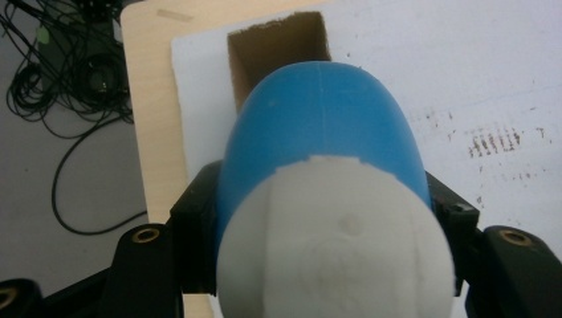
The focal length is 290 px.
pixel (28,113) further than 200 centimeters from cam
No.
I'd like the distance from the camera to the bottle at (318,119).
7 centimeters.
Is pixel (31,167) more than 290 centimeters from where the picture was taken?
No.
